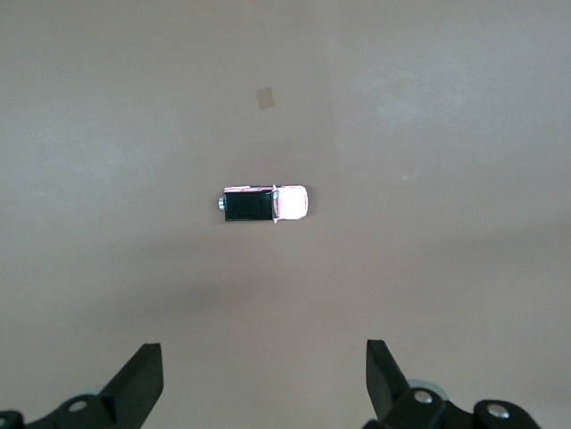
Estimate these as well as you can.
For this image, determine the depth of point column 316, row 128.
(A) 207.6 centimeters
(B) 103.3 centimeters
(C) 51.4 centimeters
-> (C) 51.4 centimeters
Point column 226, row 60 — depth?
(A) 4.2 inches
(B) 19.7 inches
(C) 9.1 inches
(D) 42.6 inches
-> (B) 19.7 inches
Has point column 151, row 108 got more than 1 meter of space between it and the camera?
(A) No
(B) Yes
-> (A) No
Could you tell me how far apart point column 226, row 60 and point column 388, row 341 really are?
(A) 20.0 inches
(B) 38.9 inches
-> (A) 20.0 inches
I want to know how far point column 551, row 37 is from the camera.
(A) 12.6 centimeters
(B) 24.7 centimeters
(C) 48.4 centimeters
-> (C) 48.4 centimeters
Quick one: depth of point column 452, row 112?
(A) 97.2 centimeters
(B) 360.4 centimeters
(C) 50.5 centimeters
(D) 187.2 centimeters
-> (C) 50.5 centimeters
